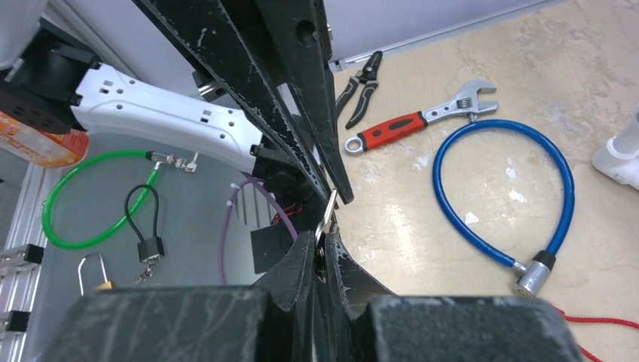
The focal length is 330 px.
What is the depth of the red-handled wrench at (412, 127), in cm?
52.9
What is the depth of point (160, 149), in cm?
60.8
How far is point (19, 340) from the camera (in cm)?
49.5
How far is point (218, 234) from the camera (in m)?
0.505
